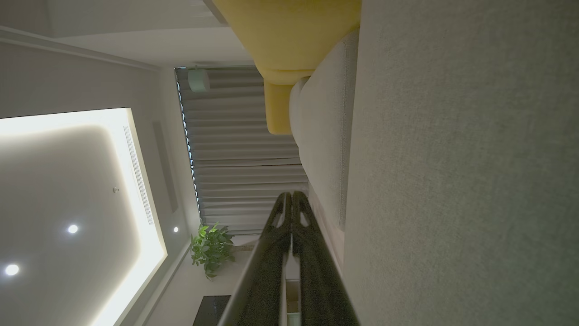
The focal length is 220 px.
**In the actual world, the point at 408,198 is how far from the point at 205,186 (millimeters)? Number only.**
4138

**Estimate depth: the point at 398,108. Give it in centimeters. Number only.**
21.2

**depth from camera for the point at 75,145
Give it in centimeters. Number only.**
208.2

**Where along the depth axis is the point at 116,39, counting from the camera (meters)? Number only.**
1.705

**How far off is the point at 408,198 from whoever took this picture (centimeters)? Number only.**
19.7

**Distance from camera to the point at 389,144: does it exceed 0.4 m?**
no

